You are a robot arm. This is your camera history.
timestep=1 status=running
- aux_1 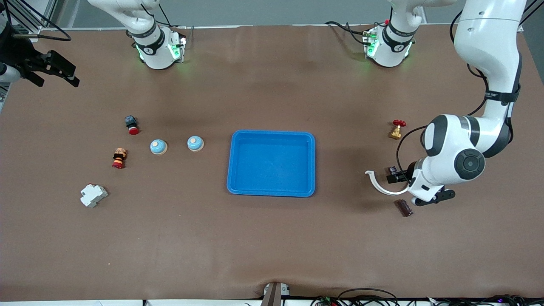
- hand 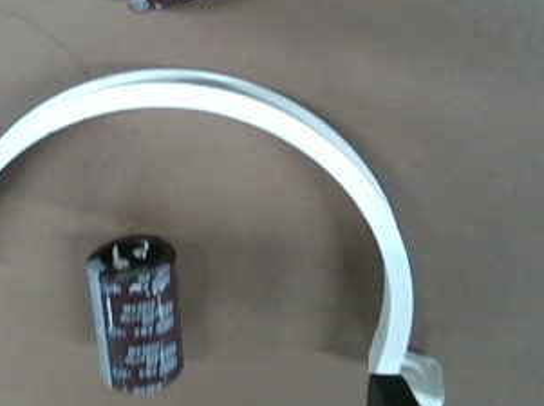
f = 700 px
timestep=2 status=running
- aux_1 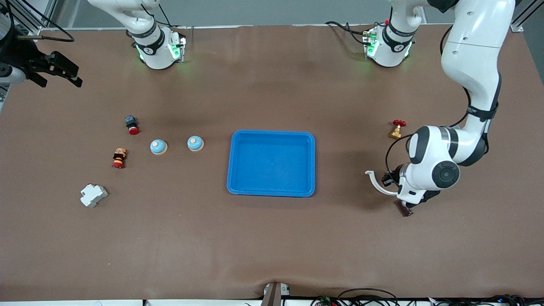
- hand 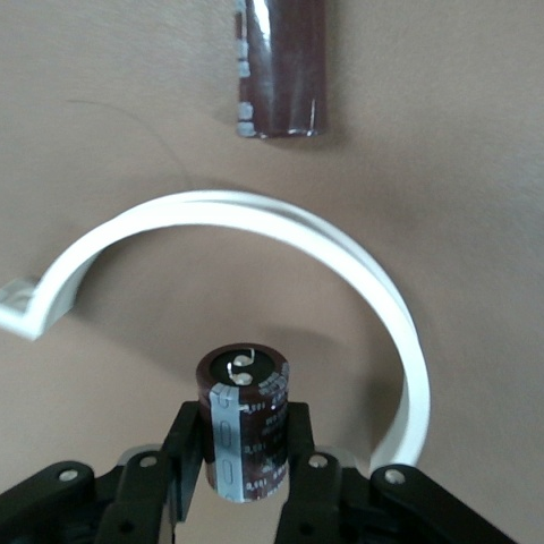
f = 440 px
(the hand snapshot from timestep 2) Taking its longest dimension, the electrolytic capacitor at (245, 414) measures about 0.051 m.
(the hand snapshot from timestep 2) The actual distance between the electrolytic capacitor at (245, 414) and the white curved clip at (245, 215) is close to 0.061 m.
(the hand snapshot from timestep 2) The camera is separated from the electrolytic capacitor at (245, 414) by 0.130 m.
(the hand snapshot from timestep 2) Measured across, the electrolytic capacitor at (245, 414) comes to 0.026 m.
